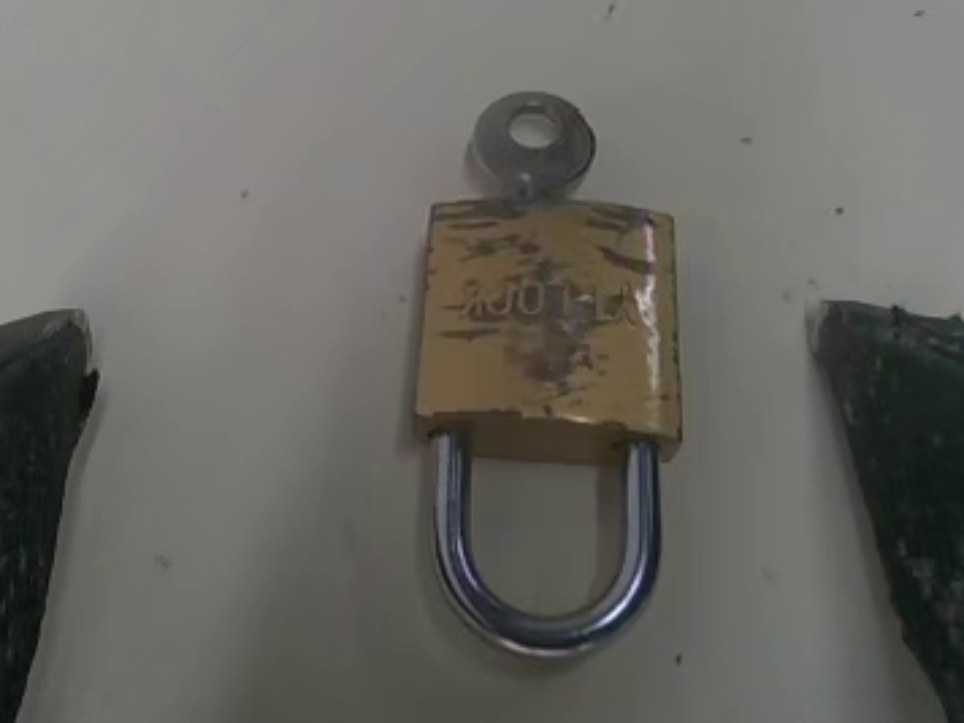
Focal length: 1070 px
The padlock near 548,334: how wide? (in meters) Somewhere near 0.023 meters.
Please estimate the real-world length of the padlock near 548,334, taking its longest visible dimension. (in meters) Roughly 0.057 meters at its longest.
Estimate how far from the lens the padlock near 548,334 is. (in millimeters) It's roughly 96 millimeters from the lens.
